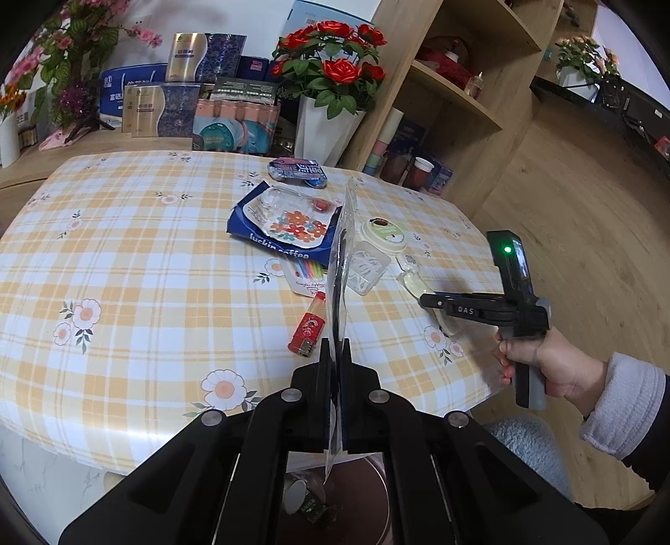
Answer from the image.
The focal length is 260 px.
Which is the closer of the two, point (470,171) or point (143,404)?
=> point (143,404)
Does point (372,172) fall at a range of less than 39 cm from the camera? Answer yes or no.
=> No.
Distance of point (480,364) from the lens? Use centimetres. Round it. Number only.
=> 32
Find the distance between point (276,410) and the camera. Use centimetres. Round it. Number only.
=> 7
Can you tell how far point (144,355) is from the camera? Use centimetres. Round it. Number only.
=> 18
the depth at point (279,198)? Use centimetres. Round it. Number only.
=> 35
